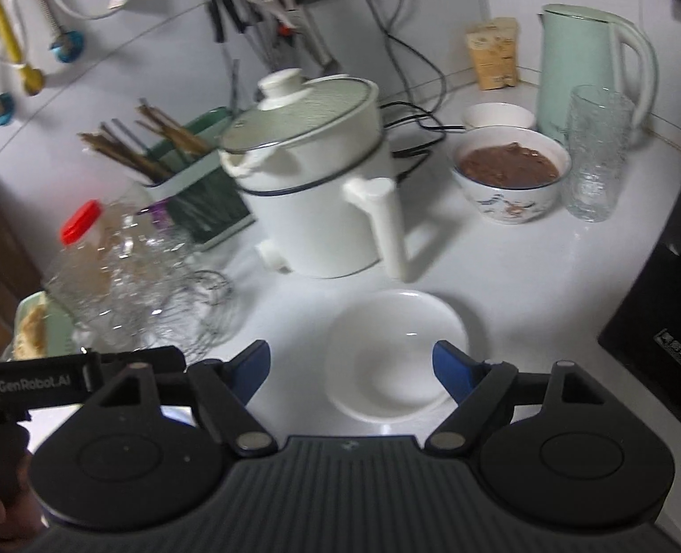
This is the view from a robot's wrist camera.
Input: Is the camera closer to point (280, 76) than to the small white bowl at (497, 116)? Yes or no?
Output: yes
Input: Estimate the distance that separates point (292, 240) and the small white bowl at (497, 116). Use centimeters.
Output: Just about 37.6 centimeters.
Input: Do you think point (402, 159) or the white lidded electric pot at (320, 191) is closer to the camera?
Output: Should be the white lidded electric pot at (320, 191).
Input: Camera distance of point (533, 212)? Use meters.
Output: Close to 0.313 meters.
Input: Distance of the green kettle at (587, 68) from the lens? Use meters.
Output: Its depth is about 0.276 meters.
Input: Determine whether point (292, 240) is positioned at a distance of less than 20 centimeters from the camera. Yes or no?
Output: no
